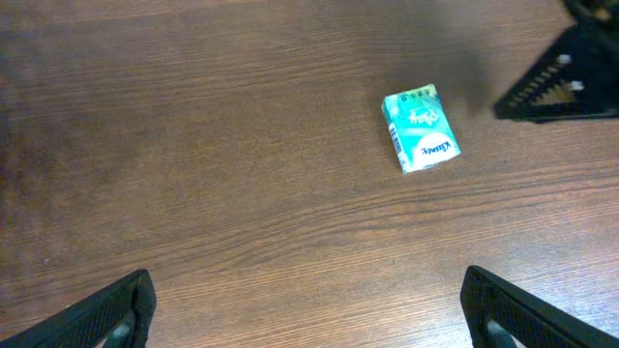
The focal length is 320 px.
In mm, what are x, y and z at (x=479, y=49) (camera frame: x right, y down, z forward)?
(193, -143, 355)

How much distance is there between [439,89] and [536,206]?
0.157m

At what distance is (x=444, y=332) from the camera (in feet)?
0.941

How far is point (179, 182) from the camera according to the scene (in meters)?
0.298

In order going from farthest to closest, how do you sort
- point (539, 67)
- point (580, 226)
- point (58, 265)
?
point (580, 226), point (58, 265), point (539, 67)

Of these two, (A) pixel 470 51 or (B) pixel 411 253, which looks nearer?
(B) pixel 411 253

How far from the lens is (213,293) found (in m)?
0.279

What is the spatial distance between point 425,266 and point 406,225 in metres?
0.041

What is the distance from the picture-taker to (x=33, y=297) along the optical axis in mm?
267

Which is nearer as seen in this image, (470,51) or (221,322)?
(221,322)

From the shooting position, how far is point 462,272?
300 mm

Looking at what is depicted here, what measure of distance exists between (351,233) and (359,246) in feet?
0.045

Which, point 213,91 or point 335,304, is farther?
point 213,91

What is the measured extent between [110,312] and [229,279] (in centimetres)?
21.8

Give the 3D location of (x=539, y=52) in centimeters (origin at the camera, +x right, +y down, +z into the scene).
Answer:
(26.6, -14.2, 36.1)

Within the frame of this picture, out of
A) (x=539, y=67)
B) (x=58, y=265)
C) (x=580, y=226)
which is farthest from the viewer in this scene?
(x=580, y=226)

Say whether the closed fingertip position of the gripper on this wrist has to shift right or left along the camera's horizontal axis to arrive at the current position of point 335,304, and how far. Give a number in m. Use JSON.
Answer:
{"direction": "right", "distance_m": 0.024}

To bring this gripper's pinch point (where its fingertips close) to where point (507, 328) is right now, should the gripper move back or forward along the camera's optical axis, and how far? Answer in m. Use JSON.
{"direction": "back", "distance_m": 0.020}

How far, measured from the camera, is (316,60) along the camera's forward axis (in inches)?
13.26

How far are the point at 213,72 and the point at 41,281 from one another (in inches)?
9.67

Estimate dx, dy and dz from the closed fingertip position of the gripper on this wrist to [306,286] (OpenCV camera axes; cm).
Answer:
(-0.3, 6.8, 19.1)

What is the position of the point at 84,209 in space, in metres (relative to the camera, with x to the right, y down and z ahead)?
(-0.207, 0.032, 0.286)

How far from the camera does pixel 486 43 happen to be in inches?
14.08

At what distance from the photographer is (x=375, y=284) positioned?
0.956 ft

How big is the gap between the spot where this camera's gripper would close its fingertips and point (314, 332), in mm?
212

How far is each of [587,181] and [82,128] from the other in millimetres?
519

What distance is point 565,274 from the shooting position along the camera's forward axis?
0.307 m
